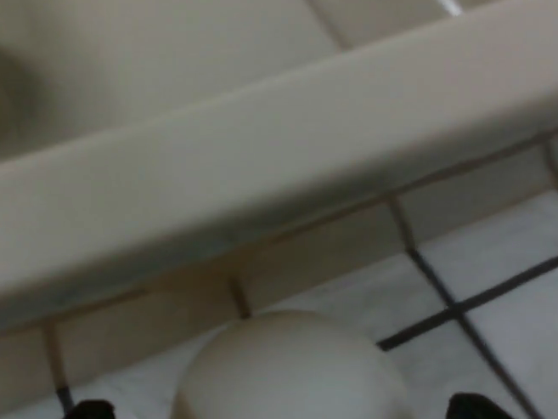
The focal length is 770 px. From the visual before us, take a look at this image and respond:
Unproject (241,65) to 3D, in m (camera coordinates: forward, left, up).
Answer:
(0.201, 0.010, 0.037)

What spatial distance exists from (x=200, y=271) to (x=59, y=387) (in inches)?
1.96

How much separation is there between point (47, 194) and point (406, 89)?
0.116 feet

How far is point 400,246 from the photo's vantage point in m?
0.165

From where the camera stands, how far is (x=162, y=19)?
0.210m

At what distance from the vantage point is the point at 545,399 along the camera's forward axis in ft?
0.504

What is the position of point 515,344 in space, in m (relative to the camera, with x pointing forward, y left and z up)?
(0.160, -0.049, -0.028)

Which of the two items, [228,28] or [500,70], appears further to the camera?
[228,28]

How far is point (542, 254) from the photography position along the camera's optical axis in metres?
0.173

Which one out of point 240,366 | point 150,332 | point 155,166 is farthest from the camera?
point 150,332

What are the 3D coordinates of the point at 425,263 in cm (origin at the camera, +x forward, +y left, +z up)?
(17.1, -3.3, -1.2)

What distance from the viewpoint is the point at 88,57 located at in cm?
20.1

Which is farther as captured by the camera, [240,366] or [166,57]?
[166,57]

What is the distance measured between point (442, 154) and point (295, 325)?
0.187ft

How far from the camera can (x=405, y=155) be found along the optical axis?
73 millimetres

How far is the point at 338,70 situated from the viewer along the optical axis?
0.253 feet

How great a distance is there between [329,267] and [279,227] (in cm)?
8.2

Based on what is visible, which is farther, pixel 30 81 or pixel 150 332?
pixel 30 81

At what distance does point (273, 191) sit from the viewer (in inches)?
2.73

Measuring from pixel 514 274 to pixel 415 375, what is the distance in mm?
34

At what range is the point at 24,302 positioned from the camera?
6.5 cm

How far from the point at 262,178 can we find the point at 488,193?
0.098 metres

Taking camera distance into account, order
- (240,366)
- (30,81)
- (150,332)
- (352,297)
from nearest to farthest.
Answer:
1. (240,366)
2. (150,332)
3. (352,297)
4. (30,81)
